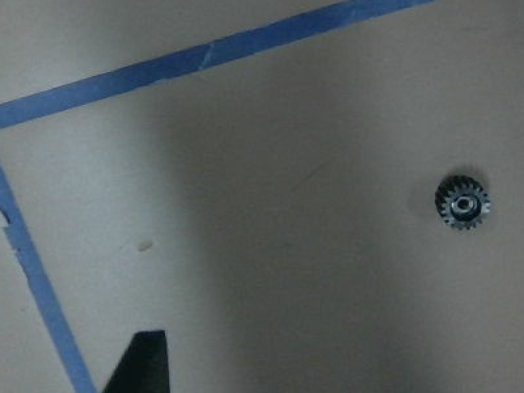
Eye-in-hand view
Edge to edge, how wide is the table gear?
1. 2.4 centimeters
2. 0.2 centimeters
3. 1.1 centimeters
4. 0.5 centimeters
1
